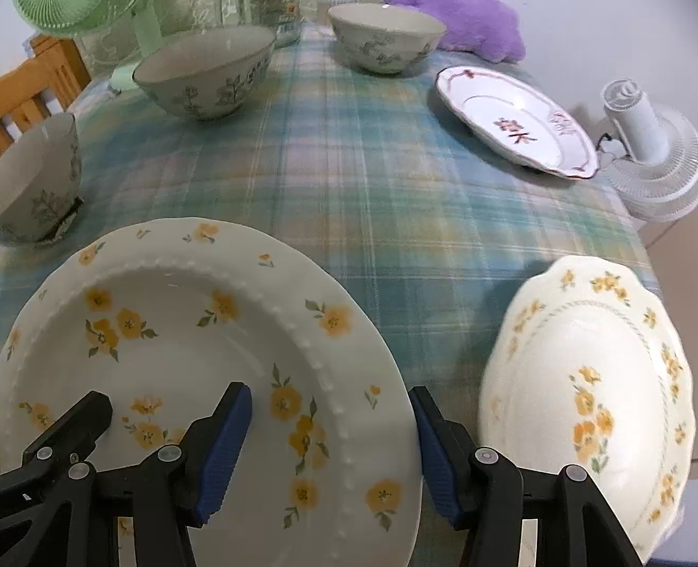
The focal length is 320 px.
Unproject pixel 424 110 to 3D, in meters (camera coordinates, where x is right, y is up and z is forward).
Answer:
(0.075, 0.168, 0.275)

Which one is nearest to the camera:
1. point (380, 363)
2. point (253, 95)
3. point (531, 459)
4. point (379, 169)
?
point (380, 363)

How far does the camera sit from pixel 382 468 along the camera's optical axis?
0.290 feet

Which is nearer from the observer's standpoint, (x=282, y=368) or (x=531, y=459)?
(x=282, y=368)

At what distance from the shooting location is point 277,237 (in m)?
0.19

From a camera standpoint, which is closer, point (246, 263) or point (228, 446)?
point (228, 446)

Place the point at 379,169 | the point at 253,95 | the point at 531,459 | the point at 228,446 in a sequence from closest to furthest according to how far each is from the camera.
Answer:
the point at 228,446 → the point at 531,459 → the point at 379,169 → the point at 253,95

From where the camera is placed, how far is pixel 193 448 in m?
0.07

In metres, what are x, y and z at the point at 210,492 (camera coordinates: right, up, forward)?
(-0.034, -0.052, 0.063)

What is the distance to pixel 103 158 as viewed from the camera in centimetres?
22.9

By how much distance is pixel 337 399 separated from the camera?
0.10 metres

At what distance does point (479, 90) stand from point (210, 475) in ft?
1.26

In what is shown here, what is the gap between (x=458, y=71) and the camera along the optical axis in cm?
27.3

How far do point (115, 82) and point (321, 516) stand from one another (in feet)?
1.69

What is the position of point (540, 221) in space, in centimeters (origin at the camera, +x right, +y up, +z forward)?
(15.2, 5.1, 22.2)

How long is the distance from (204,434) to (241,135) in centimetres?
23.7

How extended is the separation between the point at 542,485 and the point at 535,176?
0.874ft

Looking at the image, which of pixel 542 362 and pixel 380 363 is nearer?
pixel 380 363

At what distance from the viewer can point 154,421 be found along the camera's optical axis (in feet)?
0.37

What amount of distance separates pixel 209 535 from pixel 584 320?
24.0cm

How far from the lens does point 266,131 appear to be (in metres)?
0.24

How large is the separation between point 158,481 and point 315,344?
0.07m

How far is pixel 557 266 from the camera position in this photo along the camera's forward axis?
0.518ft
